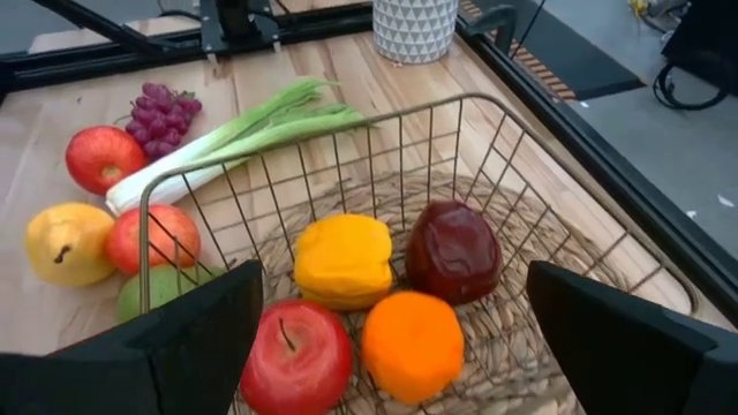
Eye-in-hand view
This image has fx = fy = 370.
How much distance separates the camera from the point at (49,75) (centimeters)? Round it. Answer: 56 centimeters.
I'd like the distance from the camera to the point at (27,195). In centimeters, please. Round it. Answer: 43 centimeters.
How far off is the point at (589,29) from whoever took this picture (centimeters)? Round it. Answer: 226 centimeters.
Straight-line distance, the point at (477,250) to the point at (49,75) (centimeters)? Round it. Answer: 67 centimeters.
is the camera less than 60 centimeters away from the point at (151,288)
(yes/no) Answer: Yes.
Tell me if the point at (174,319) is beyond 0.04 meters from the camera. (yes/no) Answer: Yes.
